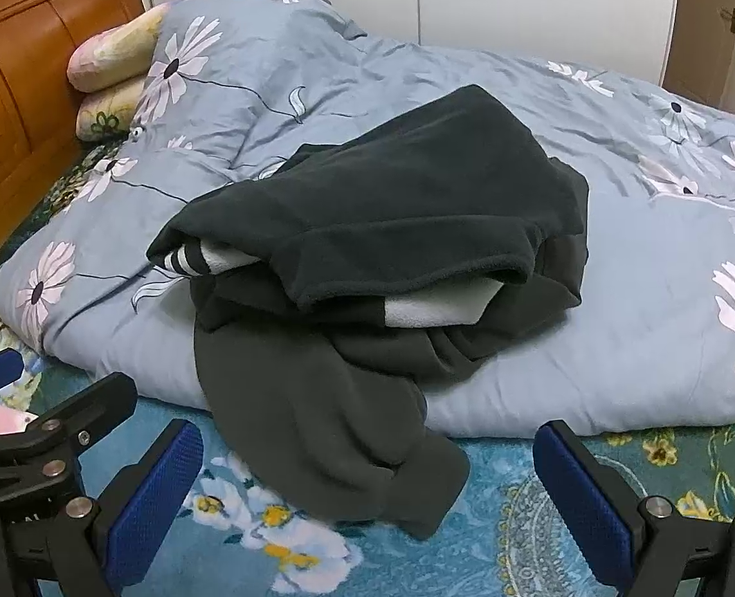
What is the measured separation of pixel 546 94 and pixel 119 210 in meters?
0.870

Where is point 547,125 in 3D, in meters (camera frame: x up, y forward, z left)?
(0.334, 0.649, -0.344)

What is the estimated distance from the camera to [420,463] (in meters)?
0.268

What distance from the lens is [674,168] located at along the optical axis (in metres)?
0.524

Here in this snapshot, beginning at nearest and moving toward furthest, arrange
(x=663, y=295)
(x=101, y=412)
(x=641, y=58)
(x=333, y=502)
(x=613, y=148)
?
(x=101, y=412)
(x=333, y=502)
(x=663, y=295)
(x=613, y=148)
(x=641, y=58)

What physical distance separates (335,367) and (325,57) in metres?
0.780

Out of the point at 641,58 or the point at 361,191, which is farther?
the point at 641,58

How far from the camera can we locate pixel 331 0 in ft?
3.660

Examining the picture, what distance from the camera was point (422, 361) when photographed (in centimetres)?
28.5

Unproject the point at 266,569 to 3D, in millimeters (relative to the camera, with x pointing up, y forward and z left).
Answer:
(-218, 257, 81)

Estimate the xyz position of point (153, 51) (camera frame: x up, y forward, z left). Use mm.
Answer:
(579, 684, 492)

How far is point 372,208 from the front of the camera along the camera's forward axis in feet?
0.962

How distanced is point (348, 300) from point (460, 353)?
93mm

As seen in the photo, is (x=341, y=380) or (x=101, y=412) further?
(x=341, y=380)

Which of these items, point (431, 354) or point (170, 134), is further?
point (170, 134)

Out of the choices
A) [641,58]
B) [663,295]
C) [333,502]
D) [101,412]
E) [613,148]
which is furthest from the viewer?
[641,58]

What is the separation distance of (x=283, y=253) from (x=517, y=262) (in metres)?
0.160

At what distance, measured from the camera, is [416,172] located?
314 millimetres

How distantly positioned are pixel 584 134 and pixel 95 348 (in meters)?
0.831

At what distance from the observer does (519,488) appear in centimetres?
28.4

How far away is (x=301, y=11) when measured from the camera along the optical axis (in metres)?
0.705

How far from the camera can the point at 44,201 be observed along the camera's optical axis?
691 mm

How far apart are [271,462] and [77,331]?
27.7 cm
